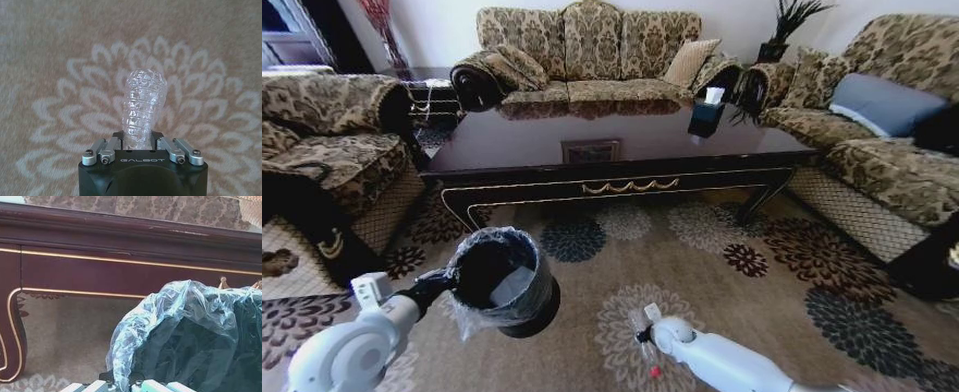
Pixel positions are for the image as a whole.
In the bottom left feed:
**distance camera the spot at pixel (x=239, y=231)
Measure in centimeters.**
It's 62.7 centimeters away.

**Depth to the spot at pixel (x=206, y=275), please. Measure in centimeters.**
It's about 69.2 centimeters away.

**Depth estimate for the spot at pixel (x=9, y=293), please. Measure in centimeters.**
I'd say 61.3 centimeters.

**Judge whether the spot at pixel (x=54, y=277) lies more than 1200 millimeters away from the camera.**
no

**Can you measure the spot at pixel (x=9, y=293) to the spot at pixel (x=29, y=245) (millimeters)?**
I'd say 129 millimeters.

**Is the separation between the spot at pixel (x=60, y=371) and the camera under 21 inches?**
no

